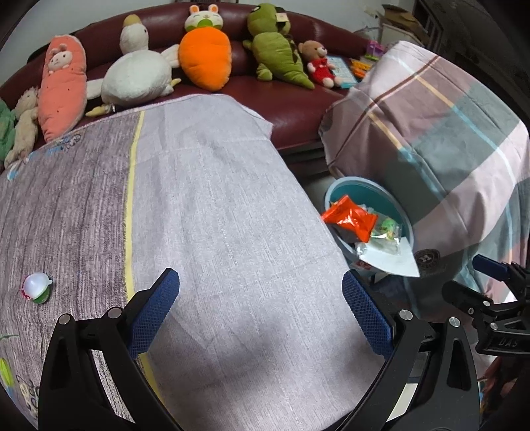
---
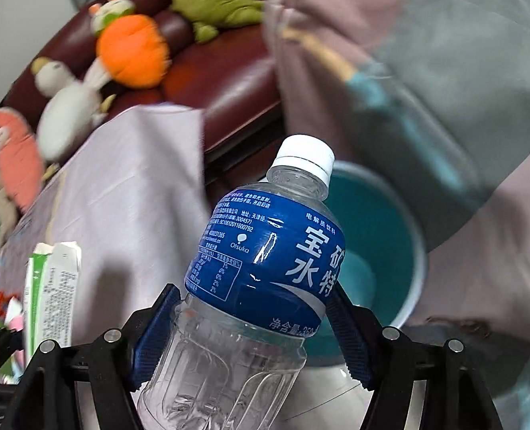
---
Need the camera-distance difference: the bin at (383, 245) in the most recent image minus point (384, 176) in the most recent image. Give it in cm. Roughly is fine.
7
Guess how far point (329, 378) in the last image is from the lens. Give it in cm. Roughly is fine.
51
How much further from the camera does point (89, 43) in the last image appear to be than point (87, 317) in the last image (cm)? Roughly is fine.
36
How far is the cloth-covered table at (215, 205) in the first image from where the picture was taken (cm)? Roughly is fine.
27
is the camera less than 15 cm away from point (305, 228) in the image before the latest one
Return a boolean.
False
